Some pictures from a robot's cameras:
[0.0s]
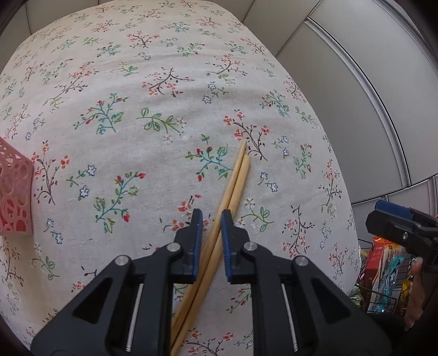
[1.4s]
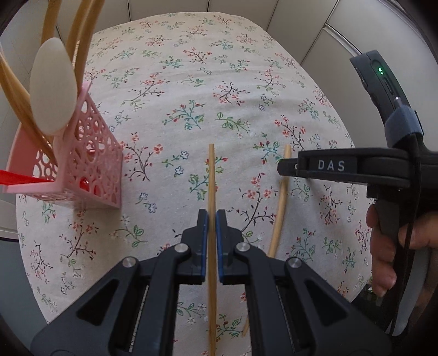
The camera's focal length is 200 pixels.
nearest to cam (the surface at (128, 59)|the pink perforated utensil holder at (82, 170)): the pink perforated utensil holder at (82, 170)
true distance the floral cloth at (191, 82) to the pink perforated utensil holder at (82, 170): 19.6 cm
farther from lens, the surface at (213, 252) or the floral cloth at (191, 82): the floral cloth at (191, 82)
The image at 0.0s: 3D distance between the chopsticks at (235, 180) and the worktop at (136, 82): 14.2 cm
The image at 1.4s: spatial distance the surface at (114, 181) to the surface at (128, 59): 23.7 cm
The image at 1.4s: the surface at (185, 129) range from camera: 19.0 cm
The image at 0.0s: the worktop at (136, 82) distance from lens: 14.6 cm
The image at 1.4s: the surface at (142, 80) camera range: 21.3 cm
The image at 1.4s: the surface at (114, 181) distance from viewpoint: 14.1 cm
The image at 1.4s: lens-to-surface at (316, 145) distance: 21.2 cm
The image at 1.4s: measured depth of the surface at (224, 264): 6.4 cm
